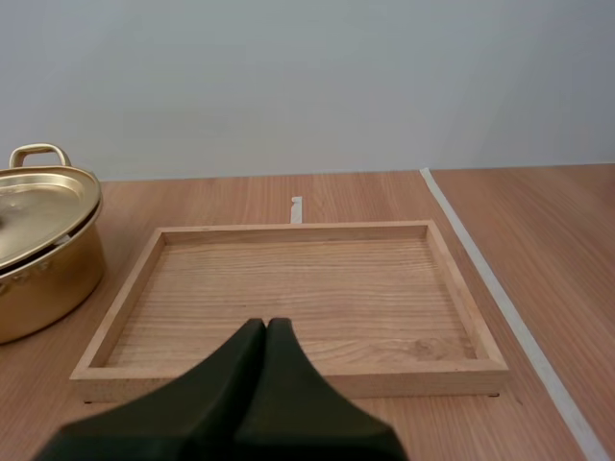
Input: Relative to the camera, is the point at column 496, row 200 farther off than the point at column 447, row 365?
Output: Yes.
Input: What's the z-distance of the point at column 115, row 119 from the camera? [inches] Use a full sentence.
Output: The point at column 115, row 119 appears at a camera distance of 17.1 in.
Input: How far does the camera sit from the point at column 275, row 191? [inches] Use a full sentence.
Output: The image puts the point at column 275, row 191 at a depth of 17.6 in.
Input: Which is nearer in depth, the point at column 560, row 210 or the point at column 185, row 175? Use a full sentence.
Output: Between the point at column 185, row 175 and the point at column 560, row 210, the nearer to the camera turns out to be the point at column 560, row 210.
